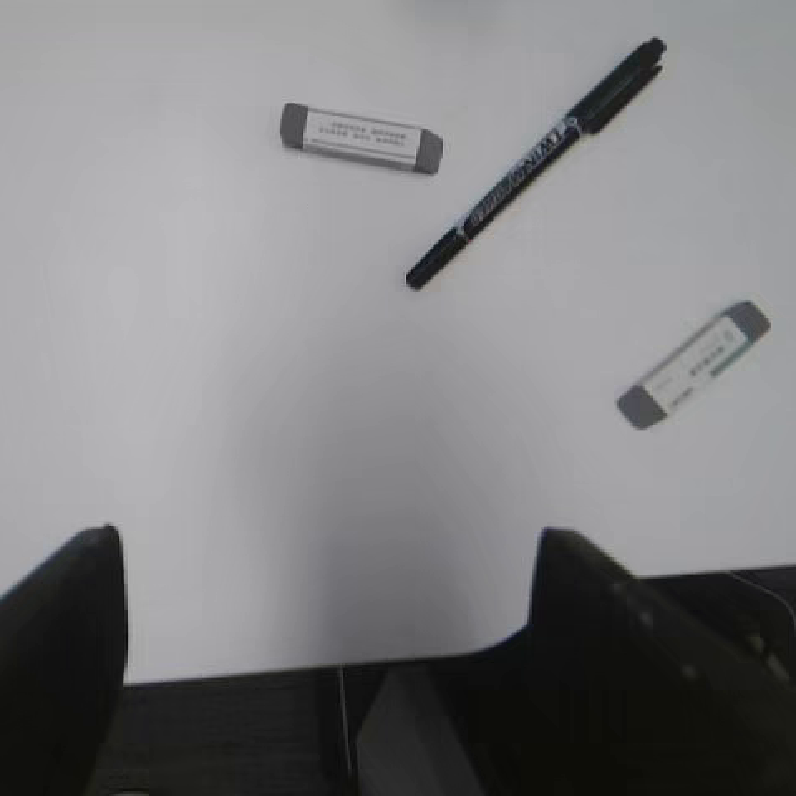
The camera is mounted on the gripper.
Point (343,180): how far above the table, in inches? Approximately 0.0 inches.
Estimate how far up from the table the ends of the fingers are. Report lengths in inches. Approximately 8.2 inches.
